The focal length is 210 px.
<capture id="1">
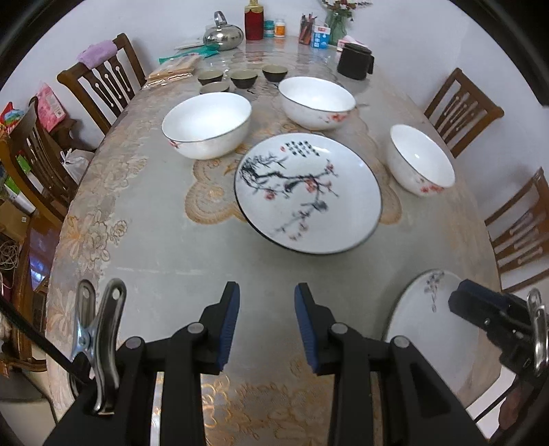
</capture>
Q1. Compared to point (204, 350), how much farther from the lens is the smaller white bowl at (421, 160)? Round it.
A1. approx. 8 inches

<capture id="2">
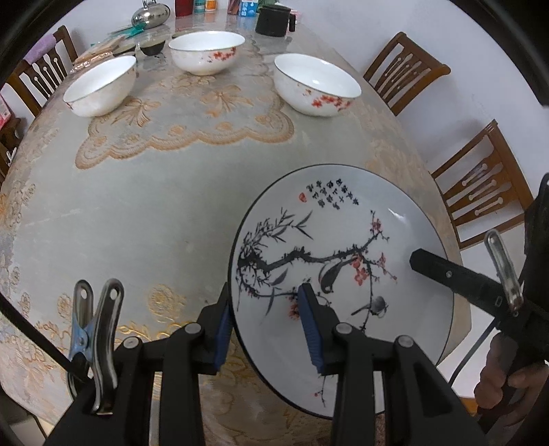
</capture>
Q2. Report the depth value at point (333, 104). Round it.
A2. approx. 8 inches

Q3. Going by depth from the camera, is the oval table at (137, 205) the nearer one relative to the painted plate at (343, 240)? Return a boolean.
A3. false

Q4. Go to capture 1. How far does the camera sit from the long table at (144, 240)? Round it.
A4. approx. 9 inches

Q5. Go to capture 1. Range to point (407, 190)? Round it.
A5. approx. 11 inches

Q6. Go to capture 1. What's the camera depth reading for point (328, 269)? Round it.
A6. approx. 9 inches

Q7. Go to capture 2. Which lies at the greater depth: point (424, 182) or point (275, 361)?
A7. point (424, 182)

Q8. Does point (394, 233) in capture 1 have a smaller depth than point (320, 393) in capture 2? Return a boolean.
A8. false

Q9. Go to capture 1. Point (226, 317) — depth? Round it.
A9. approx. 4 inches

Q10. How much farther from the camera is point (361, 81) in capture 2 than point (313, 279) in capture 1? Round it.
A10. 6 inches

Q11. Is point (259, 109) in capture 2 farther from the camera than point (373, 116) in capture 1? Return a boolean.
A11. false

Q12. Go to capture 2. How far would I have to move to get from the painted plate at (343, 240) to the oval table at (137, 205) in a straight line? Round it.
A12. approx. 7 inches

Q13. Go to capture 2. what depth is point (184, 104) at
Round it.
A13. approx. 9 inches

